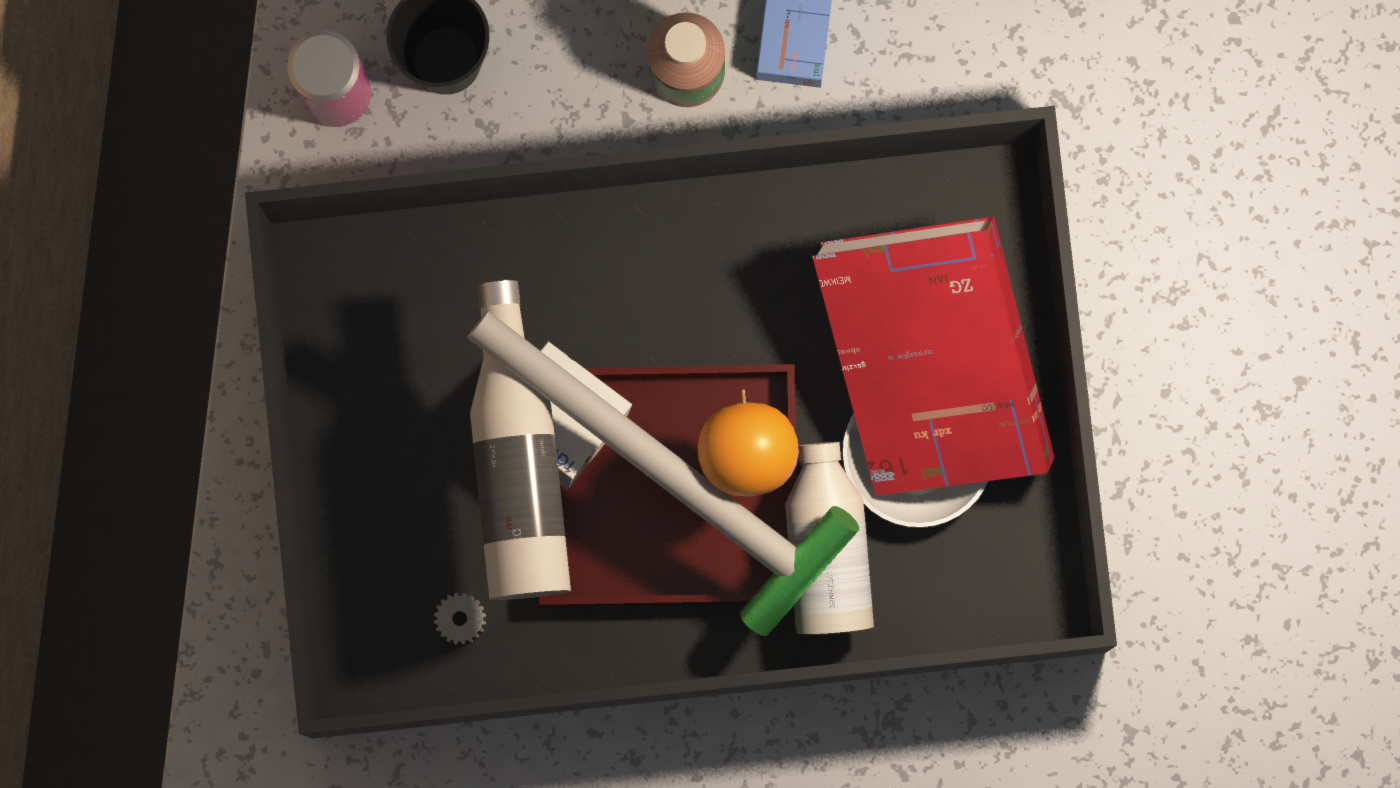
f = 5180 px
What's the camera depth reading for the can at x=329, y=78? I need it in meters. Format: JSON

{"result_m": 3.80}

depth from camera for the book at x=934, y=356
I need it in meters. Format: JSON

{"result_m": 3.81}

Tell me the distance from the viewpoint to the hammer at x=679, y=479. I need it in meters. Format: JSON

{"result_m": 3.79}

Find the real distance, not the image one, between the bottle at x=849, y=569 and the book at x=934, y=356. I need it in meters. Format: JSON

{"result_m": 0.17}

Please report the distance between the lens and pixel x=857, y=375. I need it in meters. Format: JSON

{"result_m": 3.84}

Tell me if the bottle at x=849, y=569 is nearer to the camera than 6 metres. Format: JSON

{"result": true}

Pixel x=350, y=86 — depth? I need it in meters. Format: JSON

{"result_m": 3.81}

What's the distance to pixel x=215, y=279 from the camera position? I need it in meters. Format: JSON

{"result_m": 4.61}

